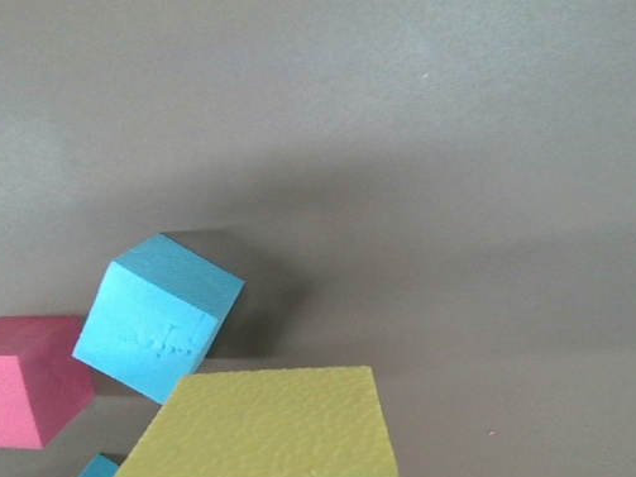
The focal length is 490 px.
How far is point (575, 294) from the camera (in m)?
0.27
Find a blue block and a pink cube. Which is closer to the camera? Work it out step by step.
Blue block: pixel (163, 300), depth ≈ 23.9 cm
Pink cube: pixel (6, 382), depth ≈ 26.5 cm
Comparison: 23.9 < 26.5
Closer: blue block
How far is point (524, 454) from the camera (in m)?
0.32
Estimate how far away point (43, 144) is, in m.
0.27
